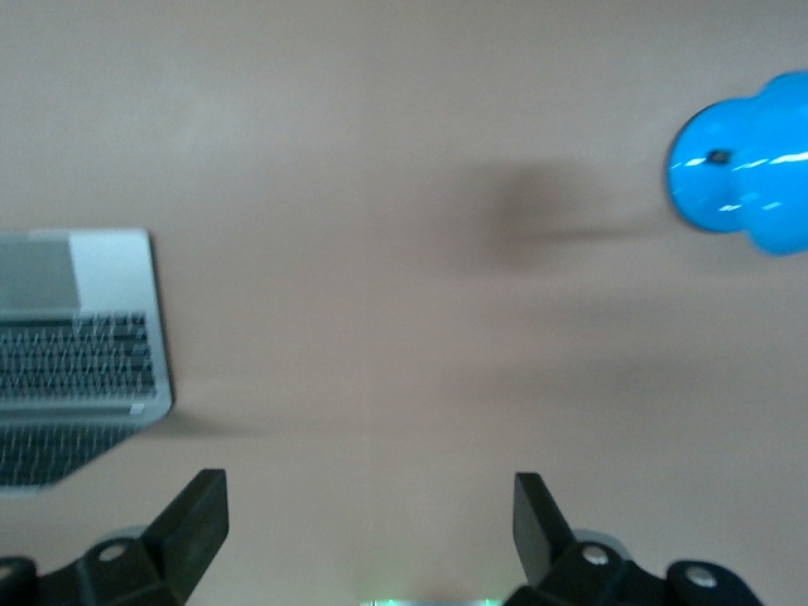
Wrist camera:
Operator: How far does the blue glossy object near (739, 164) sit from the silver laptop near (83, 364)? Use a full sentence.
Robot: The distance from the silver laptop near (83, 364) to the blue glossy object near (739, 164) is 0.652 meters.
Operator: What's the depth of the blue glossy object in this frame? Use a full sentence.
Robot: The blue glossy object sits 0.304 meters from the camera.
